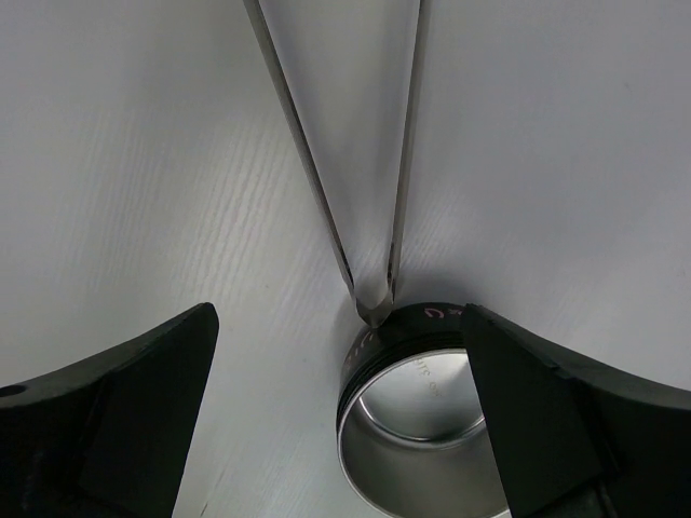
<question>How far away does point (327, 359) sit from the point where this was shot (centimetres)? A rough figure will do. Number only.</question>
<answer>28</answer>
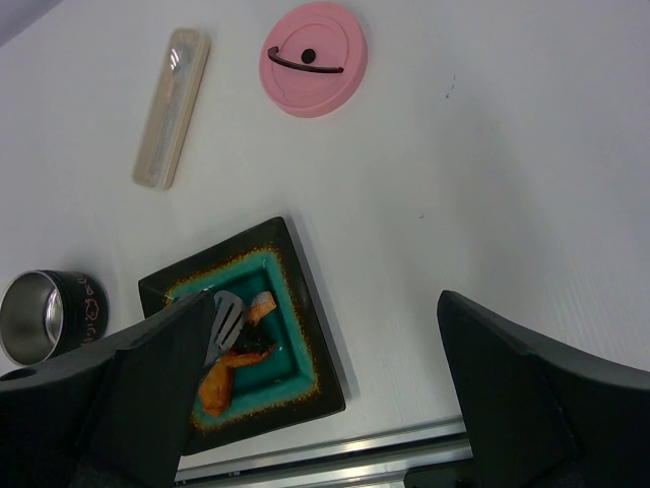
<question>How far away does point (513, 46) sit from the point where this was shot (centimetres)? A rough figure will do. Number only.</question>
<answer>37</answer>
